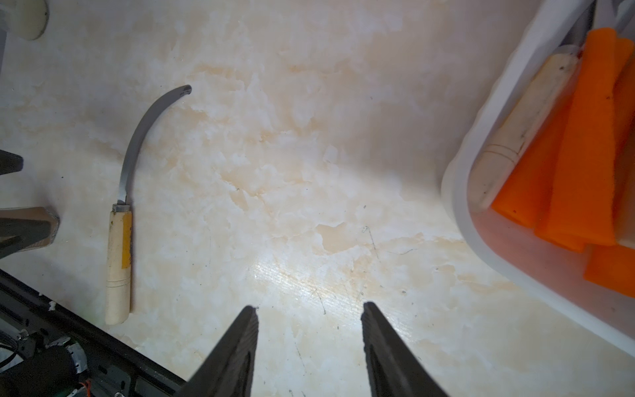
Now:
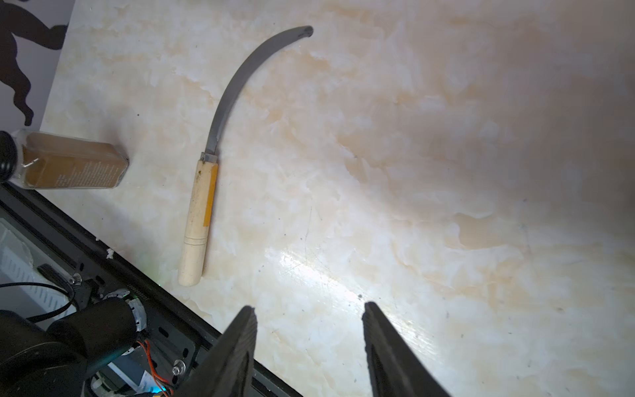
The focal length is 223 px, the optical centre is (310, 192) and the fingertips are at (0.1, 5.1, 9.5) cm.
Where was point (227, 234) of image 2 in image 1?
[147, 271]
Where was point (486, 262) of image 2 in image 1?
[345, 262]
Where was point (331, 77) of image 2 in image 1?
[210, 125]
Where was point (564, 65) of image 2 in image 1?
[375, 95]
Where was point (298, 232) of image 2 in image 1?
[203, 260]
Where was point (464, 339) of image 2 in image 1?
[339, 330]
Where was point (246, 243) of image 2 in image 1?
[164, 277]
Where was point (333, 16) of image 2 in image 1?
[205, 75]
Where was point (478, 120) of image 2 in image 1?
[322, 146]
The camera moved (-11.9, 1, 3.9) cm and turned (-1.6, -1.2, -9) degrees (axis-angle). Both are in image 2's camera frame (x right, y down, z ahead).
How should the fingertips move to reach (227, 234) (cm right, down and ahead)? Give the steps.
Same point in image 1: (147, 271)
Lens distortion: small
Without the rotation = (147, 271) rotated by (1.6, 1.2, 9) degrees = (146, 238)
Parallax in x = 146 - 227 = -81 px
Pixels from centre = 146 - 310 = -164 px
Depth = (focal length · move right - pixels from centre · move ahead) / parallax = (223 · (-11.9) - (-164) · 3.9) / (-81) = (-2653.7 - (-639.6)) / (-81) = -2014.1 / (-81) = 24.9 cm
Right of the camera ≈ -9.3 cm
Down from the camera ≈ 4.3 cm
From the fingertips = (right, down, depth) - fingertips = (-9.3, 4.3, 24.9) - (0.1, 5.1, 9.5) = (-9.4, -0.8, 15.4) cm
Is that point where the fingertips would close? no
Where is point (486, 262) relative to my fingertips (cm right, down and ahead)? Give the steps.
Same point in image 1: (345, 262)
Lens distortion: small
Without the rotation = (345, 262) rotated by (1.6, 1.2, 9) degrees = (339, 260)
Parallax in x = 339 - 486 = -147 px
Pixels from centre = 339 - 310 = 29 px
Depth = (focal length · move right - pixels from centre · move ahead) / parallax = (223 · (-11.9) - 29 · 3.9) / (-147) = (-2653.7 - 113.1) / (-147) = -2766.8 / (-147) = 18.8 cm
Right of the camera ≈ 14.9 cm
Down from the camera ≈ 5.5 cm
From the fingertips = (right, down, depth) - fingertips = (14.9, 5.5, 18.8) - (0.1, 5.1, 9.5) = (14.8, 0.4, 9.3) cm
Is that point where the fingertips would close? no
